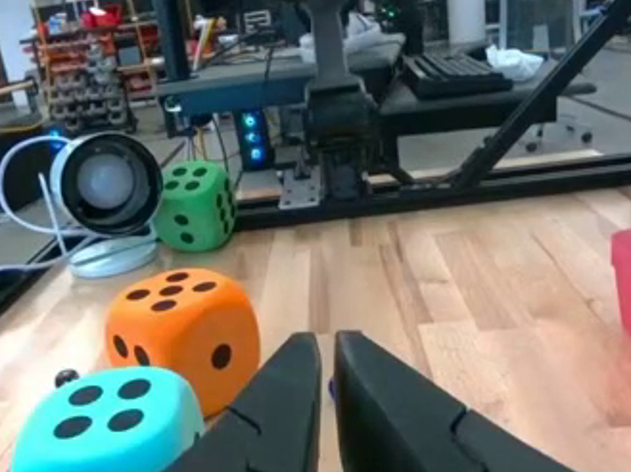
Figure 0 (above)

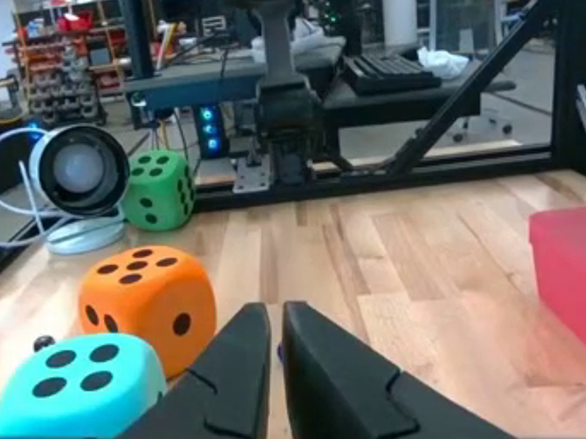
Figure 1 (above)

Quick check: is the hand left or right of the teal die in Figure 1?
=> right
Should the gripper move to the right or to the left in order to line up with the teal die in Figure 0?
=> left
